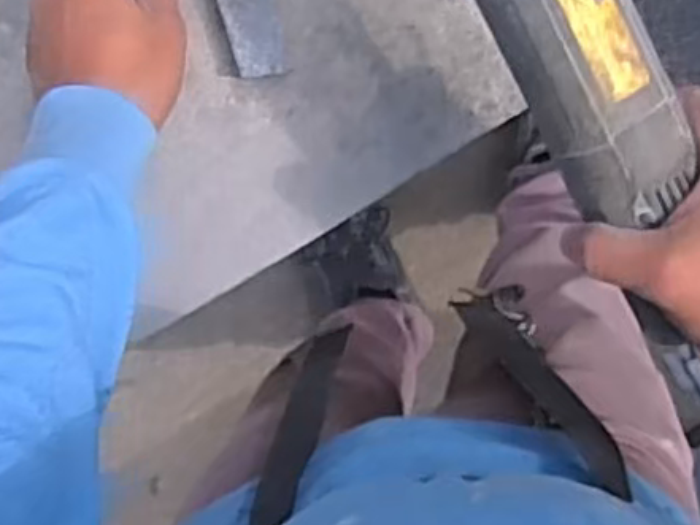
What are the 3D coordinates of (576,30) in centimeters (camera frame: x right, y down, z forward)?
(9.0, -9.1, 39.6)

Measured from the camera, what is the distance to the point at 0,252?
0.417m

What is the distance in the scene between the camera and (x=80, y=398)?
429 millimetres

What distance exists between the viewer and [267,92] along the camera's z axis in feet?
1.904

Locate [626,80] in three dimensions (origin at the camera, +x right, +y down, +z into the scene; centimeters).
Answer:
(11.1, -7.3, 40.4)

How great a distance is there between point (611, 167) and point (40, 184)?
23.4cm

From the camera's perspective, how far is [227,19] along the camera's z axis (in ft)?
1.816

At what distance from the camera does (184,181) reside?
1.916ft

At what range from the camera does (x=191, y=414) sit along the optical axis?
54.29 inches

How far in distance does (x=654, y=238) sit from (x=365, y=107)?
217 mm

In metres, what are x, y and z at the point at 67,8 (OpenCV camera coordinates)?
(-0.132, -0.119, 0.473)

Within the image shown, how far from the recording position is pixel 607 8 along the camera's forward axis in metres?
0.396

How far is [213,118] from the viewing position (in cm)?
58.0

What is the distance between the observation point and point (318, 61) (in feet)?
1.893
